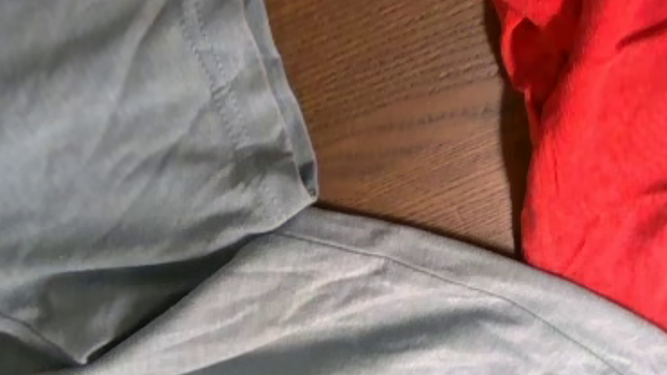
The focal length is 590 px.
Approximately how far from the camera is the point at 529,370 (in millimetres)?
260

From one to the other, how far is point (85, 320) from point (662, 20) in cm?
24.5

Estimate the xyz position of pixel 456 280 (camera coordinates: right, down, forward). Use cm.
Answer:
(5.2, 3.9, 24.2)

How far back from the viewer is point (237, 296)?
23.7 cm

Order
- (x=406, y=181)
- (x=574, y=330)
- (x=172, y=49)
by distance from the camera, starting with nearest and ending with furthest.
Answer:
(x=172, y=49) < (x=406, y=181) < (x=574, y=330)

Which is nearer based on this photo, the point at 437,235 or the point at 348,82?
the point at 348,82

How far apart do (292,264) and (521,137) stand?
10.3 cm

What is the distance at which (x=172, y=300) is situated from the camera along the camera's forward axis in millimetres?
238

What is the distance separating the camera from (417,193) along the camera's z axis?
0.230m

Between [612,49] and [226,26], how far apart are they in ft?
0.425

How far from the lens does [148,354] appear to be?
0.800 ft

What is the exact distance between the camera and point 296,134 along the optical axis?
0.218 metres

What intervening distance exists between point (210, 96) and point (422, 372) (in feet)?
0.488

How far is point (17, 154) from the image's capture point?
214 mm

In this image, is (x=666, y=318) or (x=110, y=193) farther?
(x=666, y=318)

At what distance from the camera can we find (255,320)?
0.792 ft

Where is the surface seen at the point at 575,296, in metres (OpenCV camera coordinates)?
(0.105, 0.047, 0.243)

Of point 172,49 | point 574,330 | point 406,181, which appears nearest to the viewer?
point 172,49

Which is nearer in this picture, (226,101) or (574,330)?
(226,101)

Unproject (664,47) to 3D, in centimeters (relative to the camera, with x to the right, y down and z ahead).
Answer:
(11.9, -5.0, 20.2)

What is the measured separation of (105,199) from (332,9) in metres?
0.108

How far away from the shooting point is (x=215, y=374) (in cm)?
25.0

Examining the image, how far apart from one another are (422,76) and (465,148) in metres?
0.033
